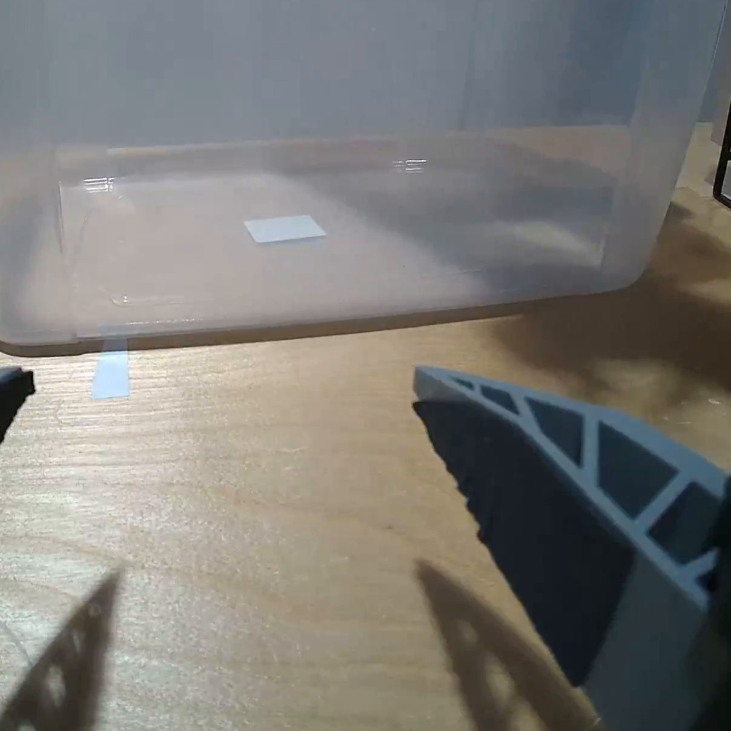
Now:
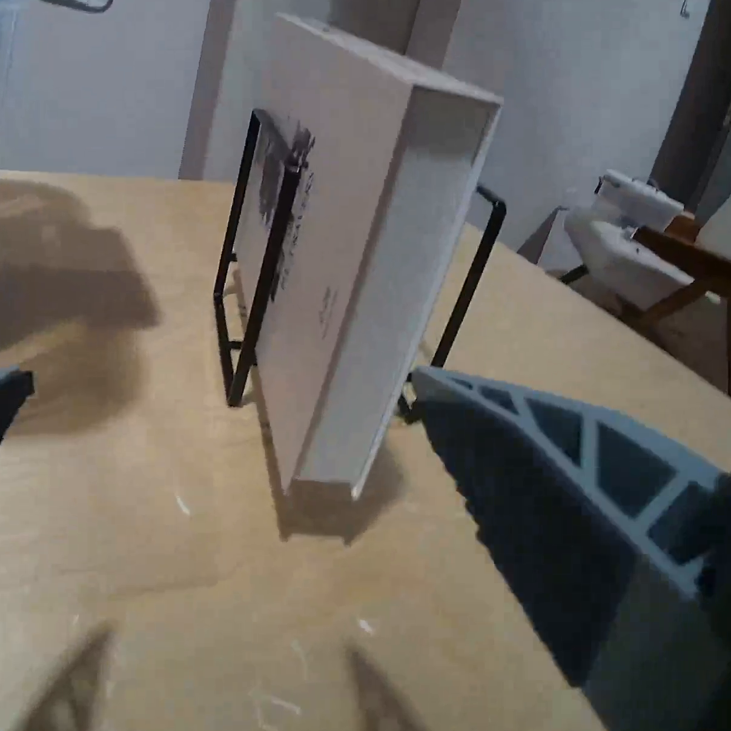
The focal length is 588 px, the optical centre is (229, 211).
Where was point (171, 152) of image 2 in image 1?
hidden
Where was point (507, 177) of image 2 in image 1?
out of view
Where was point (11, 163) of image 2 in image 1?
hidden
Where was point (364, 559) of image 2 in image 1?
out of view
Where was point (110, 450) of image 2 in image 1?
out of view
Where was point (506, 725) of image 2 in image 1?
out of view
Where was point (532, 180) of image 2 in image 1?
out of view
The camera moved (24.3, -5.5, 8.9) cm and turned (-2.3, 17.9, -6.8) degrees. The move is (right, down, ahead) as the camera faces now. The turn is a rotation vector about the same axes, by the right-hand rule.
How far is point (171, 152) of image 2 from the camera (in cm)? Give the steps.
Match in image 1: hidden, so can't triangulate
Depth by eye ≈ 152.2 cm
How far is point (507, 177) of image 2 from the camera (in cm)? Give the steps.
Match in image 1: out of view, so can't triangulate
Depth by eye ≈ 208.5 cm
